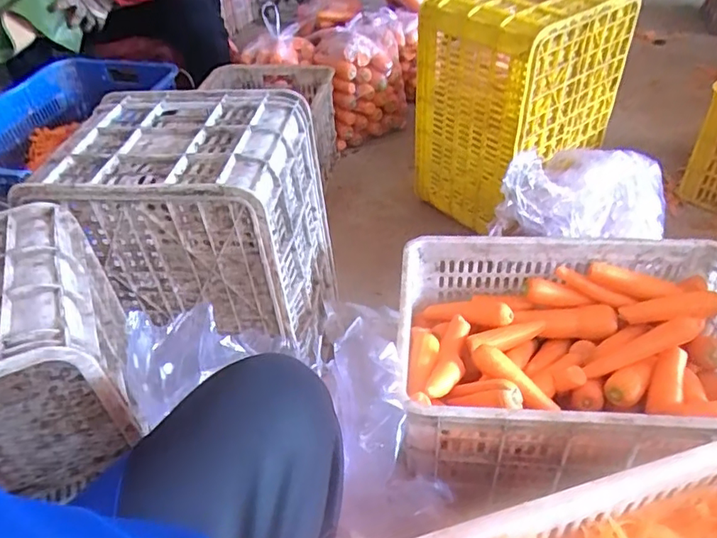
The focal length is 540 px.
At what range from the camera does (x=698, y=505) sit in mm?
613

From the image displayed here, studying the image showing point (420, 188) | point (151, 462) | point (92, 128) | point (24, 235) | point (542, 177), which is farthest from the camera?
point (420, 188)

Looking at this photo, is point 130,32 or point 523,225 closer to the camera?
point 523,225

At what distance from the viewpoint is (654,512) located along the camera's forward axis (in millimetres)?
608

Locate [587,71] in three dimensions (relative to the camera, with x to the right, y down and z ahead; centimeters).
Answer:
(48.1, -41.5, 114.4)

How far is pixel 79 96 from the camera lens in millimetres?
1628

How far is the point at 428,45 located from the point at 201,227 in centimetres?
74.1

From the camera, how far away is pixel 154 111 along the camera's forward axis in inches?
33.13

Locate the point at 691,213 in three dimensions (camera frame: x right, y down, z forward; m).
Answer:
(0.881, -0.145, 1.439)

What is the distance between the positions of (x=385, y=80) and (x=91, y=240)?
1.107 metres

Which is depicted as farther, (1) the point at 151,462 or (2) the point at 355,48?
(2) the point at 355,48

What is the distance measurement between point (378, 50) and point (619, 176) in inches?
32.64

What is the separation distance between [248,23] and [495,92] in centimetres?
172.7

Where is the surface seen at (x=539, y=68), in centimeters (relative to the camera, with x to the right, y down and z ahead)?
(34.0, -37.5, 101.9)

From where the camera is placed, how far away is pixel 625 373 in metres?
0.812

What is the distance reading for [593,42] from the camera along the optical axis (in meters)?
1.099

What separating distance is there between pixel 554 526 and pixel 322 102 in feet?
3.843

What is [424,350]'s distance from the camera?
0.856 m

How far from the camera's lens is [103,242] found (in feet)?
2.429

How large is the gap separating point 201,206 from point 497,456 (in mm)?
507

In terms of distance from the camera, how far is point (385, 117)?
1.684 m

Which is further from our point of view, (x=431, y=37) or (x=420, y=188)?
(x=420, y=188)

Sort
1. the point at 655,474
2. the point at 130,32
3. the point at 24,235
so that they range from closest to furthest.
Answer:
the point at 655,474 → the point at 24,235 → the point at 130,32
